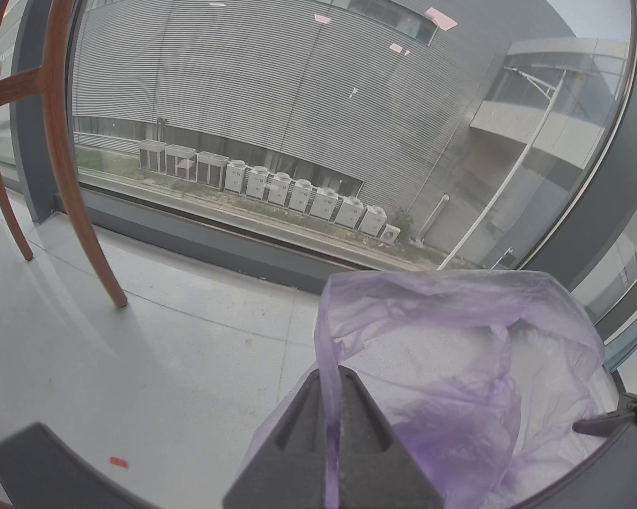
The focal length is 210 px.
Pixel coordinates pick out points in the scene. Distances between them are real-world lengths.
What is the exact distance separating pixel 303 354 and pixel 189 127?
51.4 cm

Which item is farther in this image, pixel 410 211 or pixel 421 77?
pixel 410 211

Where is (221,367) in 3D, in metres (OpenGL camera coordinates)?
(-0.163, -0.187, -0.311)

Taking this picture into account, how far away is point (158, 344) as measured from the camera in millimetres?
297

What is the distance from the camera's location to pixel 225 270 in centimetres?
46.9

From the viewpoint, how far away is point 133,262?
1.274 ft

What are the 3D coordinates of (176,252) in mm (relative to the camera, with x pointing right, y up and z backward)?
(-335, 6, -450)

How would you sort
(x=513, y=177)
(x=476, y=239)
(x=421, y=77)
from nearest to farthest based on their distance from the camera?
(x=421, y=77) → (x=513, y=177) → (x=476, y=239)

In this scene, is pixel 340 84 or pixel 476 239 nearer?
pixel 340 84

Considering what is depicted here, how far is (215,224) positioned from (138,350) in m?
0.312

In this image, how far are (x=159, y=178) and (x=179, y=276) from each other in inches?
9.25

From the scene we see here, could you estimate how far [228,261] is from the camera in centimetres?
45.7

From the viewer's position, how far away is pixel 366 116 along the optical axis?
1.154 feet

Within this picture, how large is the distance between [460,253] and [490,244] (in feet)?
0.305

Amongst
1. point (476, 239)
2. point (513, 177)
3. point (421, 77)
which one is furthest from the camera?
point (476, 239)

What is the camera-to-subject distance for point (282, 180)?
0.416 m

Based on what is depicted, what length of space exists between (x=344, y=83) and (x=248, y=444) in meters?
0.609

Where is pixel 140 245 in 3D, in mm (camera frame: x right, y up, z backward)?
(-427, 25, -427)

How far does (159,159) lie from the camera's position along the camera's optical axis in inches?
15.50

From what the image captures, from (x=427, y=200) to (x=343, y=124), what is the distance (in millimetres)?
233

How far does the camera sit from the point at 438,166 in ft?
1.235

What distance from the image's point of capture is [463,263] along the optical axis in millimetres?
513

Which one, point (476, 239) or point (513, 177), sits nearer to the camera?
point (513, 177)
